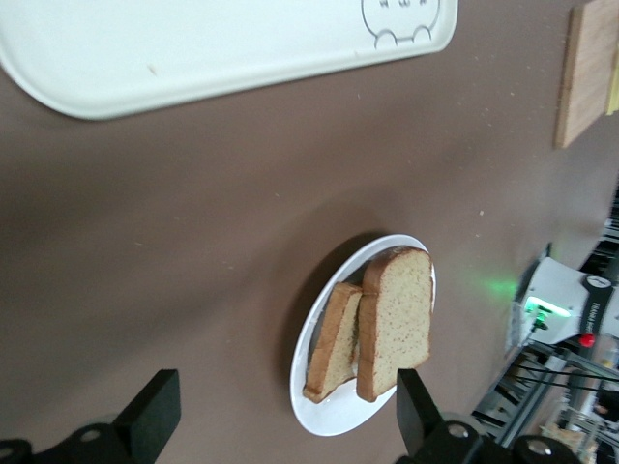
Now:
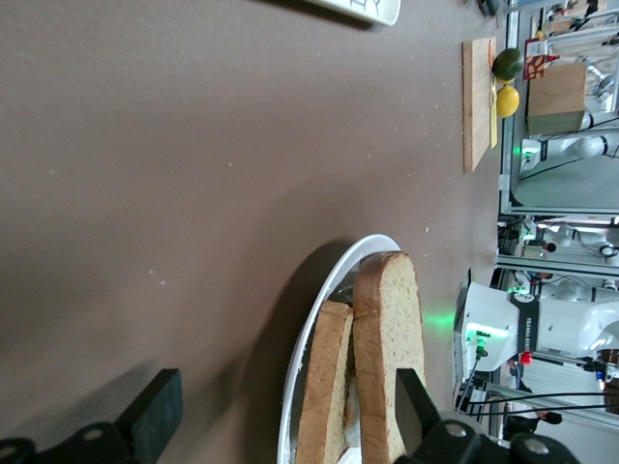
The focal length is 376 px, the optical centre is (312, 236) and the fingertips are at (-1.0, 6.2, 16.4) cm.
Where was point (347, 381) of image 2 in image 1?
[355, 334]
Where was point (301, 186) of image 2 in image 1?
[335, 198]
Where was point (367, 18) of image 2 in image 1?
[411, 55]
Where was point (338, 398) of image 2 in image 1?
[344, 345]
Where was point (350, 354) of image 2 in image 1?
[357, 318]
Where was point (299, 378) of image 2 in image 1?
[317, 327]
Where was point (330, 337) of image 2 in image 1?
[337, 307]
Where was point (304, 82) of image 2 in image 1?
[342, 122]
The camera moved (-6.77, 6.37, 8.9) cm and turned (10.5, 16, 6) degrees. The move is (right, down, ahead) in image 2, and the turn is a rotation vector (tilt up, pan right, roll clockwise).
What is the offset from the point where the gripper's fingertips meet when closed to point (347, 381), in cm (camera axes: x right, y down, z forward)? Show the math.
Same point in image 1: (355, 334)
Lens distortion: small
Corrected for the turn = (355, 334) rotated by (-10.5, -16, -6) degrees = (263, 413)
Shift in x = 263 - 347 = -84 px
Pixels from centre = 263 - 312 = -49 px
Depth = (focal length * move right - pixels from centre * move ahead) / shift = (376 * (-6.77) - (-49) * 8.9) / (-84) = (-2545.52 - (-436.1)) / (-84) = -2109.42 / (-84) = 25.1 cm
Right of the camera = (x - centre x) * depth / focal length = (347 - 312) * 25.1 / 376 = 2.3 cm
Down from the camera = (y - centre y) * depth / focal length = (381 - 236) * 25.1 / 376 = 9.7 cm
Offset = (right, down, depth) - fingertips = (2.3, 9.7, 25.1) - (-1.0, 6.2, 16.4) = (3.3, 3.5, 8.7) cm
Between the fingers? no
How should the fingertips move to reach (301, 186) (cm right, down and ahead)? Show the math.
Same point in image 1: (335, 198)
Lens distortion: small
Corrected for the turn = (335, 198) rotated by (-10.5, -16, -6) degrees = (228, 271)
Shift in y = 271 - 186 = 85 px
Pixels from centre = 271 - 236 = 35 px
Depth = (focal length * move down - pixels from centre * move ahead) / shift = (376 * 6.37 - 35 * 8.9) / 85 = (2395.12 - 311.5) / 85 = 2083.62 / 85 = 24.5 cm
Right of the camera = (x - centre x) * depth / focal length = (301 - 312) * 24.5 / 376 = -0.7 cm
Down from the camera = (y - centre y) * depth / focal length = (186 - 236) * 24.5 / 376 = -3.3 cm
Offset = (right, down, depth) - fingertips = (-0.7, -3.3, 24.5) - (-1.0, 6.2, 16.4) = (0.3, -9.5, 8.1) cm
Between the fingers? no
